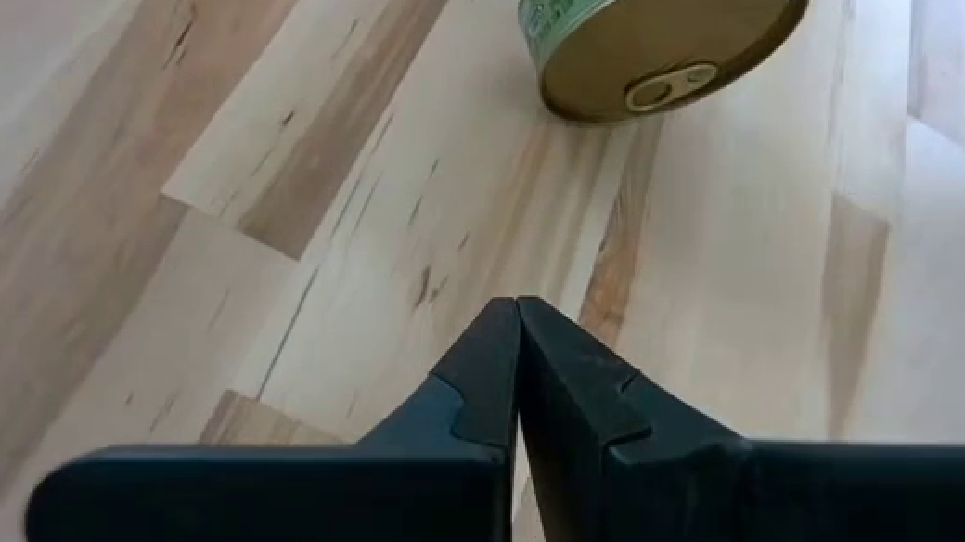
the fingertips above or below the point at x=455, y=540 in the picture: above
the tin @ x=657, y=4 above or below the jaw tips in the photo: above
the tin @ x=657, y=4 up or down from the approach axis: up
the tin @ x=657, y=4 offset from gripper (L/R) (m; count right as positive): 0.044
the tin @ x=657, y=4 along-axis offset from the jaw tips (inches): 3.2
